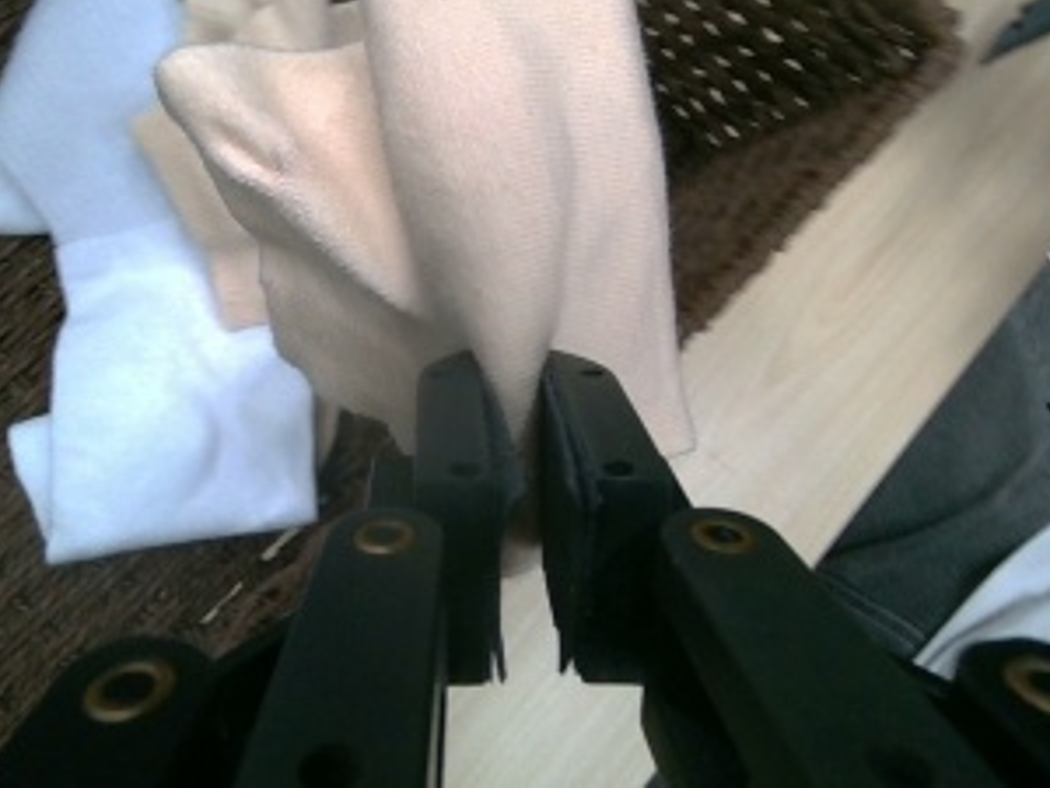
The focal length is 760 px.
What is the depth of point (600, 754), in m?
0.293
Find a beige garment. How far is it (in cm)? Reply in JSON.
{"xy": [435, 166], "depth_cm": 9.6}
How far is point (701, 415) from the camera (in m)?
0.313
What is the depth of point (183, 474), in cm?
23.3
